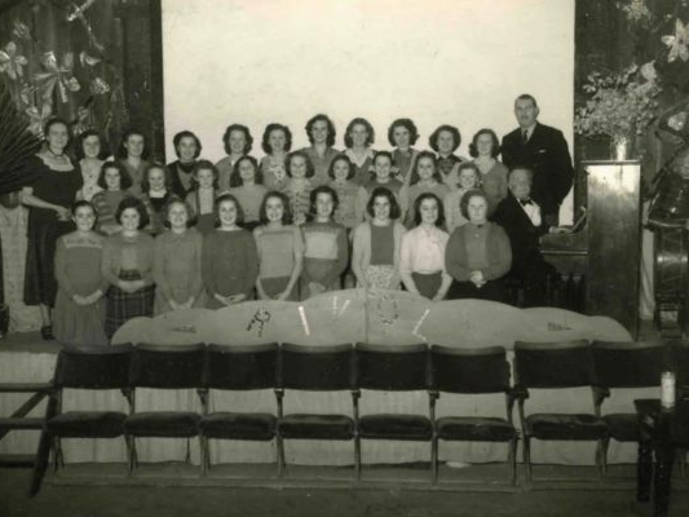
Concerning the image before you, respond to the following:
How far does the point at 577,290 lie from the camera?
5269mm

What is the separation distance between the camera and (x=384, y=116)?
22.7 ft

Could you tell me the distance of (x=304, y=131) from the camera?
702cm

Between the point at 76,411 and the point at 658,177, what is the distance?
410 cm

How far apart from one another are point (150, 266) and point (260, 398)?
111 centimetres

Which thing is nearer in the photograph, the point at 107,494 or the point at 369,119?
the point at 107,494

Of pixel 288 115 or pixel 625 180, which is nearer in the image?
pixel 625 180

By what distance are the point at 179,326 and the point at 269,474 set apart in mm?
1033

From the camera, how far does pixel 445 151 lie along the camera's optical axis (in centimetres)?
604

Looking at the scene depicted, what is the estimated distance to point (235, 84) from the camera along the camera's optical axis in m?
6.96

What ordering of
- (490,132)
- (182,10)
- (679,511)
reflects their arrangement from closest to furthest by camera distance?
(679,511) → (490,132) → (182,10)

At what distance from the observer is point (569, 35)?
21.6ft

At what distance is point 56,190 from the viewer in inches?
223

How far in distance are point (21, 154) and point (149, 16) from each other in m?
1.86

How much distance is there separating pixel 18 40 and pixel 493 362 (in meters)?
4.88

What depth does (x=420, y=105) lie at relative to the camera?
270 inches

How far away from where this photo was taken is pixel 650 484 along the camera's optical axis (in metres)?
4.19

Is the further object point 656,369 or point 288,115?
point 288,115

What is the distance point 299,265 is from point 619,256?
194 cm

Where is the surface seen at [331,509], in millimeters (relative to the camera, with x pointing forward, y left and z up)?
(4191, 66, -1289)

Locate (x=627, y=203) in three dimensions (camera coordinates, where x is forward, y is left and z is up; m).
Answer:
(4.71, -1.62, 0.31)

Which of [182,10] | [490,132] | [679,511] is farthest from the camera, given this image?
[182,10]

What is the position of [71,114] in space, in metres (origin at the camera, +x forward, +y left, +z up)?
(6.85, 2.30, 1.21)
